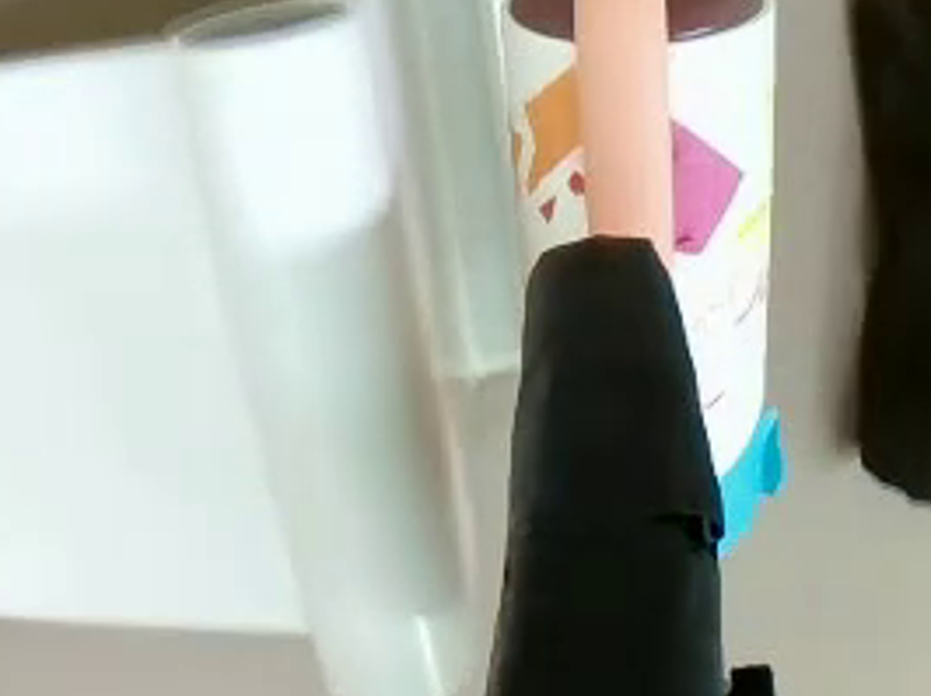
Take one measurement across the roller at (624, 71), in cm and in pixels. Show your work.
Physical size ≈ 1.2 cm
Opposite edges: (575, 73), (666, 70)
Size in pixels = √((666 - 575)² + (73 - 70)²) = 91 px
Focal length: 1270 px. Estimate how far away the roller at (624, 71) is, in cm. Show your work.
Distance = focal length × physical size / size in pixels = 1270 × 1.2 / 91 = 16.7 cm
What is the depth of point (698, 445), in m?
0.126
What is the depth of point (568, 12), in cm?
17.9
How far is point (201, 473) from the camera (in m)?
0.198
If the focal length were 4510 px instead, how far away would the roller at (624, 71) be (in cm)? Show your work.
Distance = focal length × physical size / size in pixels = 4510 × 1.2 / 91 = 59.5 cm
